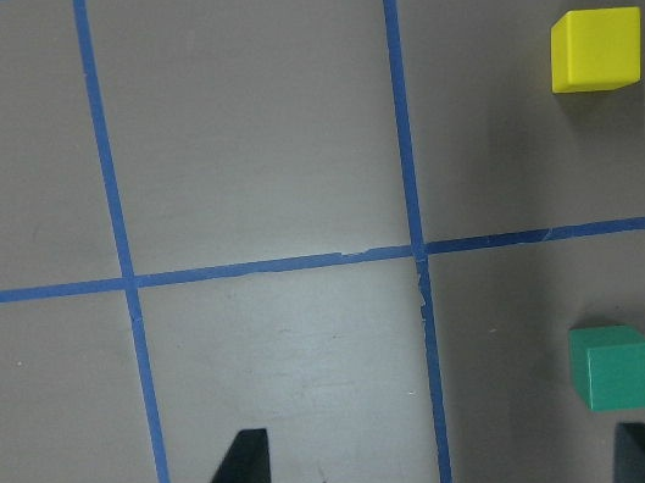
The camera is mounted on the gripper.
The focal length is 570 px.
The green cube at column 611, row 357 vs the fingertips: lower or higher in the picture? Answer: Higher.
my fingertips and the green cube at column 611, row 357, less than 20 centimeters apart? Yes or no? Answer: No.
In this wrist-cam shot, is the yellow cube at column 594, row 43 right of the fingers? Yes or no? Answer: Yes.
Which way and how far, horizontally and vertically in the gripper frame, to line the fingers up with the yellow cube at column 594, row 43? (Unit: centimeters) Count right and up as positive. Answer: [12.2, 16.1]
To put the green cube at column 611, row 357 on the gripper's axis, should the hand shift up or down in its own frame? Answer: down
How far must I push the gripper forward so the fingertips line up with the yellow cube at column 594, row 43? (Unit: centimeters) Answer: 24.5
